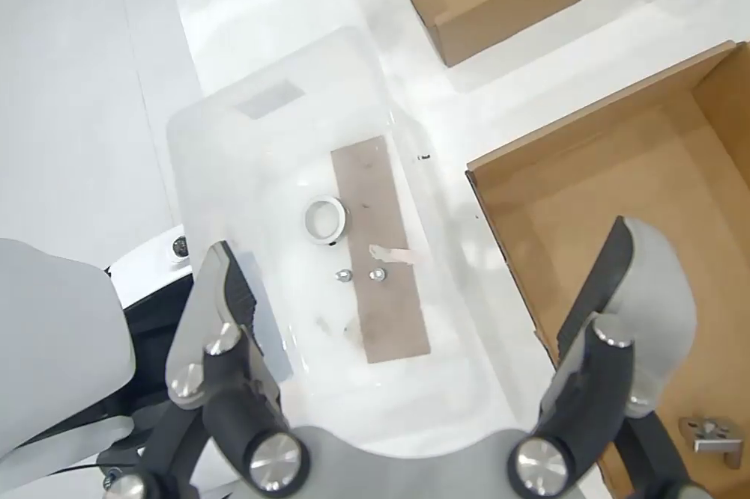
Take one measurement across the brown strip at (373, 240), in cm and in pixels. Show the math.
Real size ≈ 21.6 cm
Edge pixels: (352, 144), (399, 358)
Size in pixels = sqrt((399 - 352)^2 + (358 - 144)^2) = 219 px
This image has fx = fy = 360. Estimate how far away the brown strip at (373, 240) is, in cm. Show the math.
Distance from the camera = focal length * real size / size in pixels = 360 * 21.6 / 219 = 35.5 cm
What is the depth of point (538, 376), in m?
0.305
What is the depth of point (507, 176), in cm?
32.2
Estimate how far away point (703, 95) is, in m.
0.290
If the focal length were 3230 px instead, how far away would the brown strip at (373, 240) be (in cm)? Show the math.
Distance from the camera = focal length * real size / size in pixels = 3230 * 21.6 / 219 = 318.6 cm
